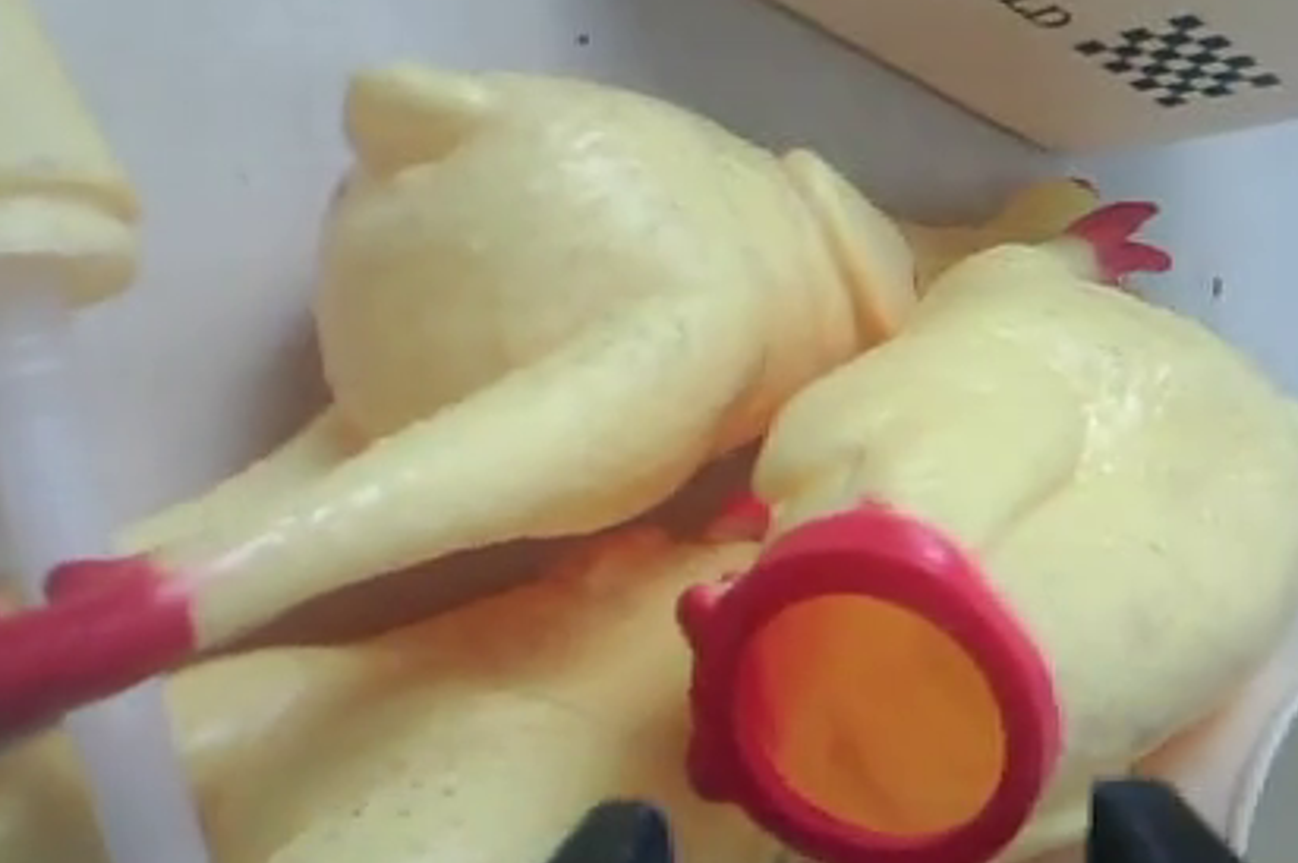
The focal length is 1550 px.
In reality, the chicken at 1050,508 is 66 mm wide.
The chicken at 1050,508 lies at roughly 208 mm from the camera.
